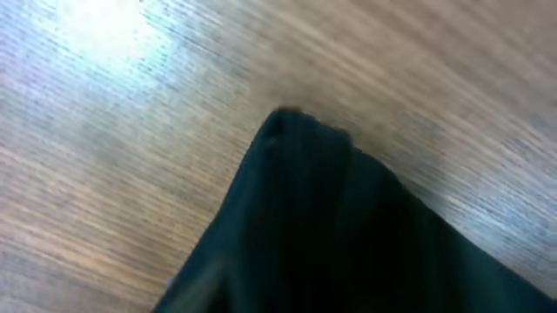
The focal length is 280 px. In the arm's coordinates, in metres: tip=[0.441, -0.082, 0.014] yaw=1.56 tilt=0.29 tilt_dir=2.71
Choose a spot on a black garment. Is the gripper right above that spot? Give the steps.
Black garment: pixel (324, 242)
Spot straight below the gripper: (269, 225)
Gap right in the image ≈ 0.017 m
Gap up in the image ≈ 0.002 m
Image right, in the arm's axes = (cos(yaw), sin(yaw)) = (cos(1.56), sin(1.56)) = (0.011, 1.000)
Image up, in the arm's axes = (-sin(yaw), cos(yaw)) = (-1.000, 0.011)
Move = gap right * image right + gap up * image up = 0.017 * (0.011, 1.000) + 0.002 * (-1.000, 0.011) = (-0.002, 0.017) m
New position = tip + move = (0.441, -0.082) + (-0.002, 0.017) = (0.439, -0.065) m
Distance to move = sqrt((-0.002)^2 + 0.017^2) = 0.017 m
Lined up (within 0.02 m)? 0.017 < 0.02, so yes
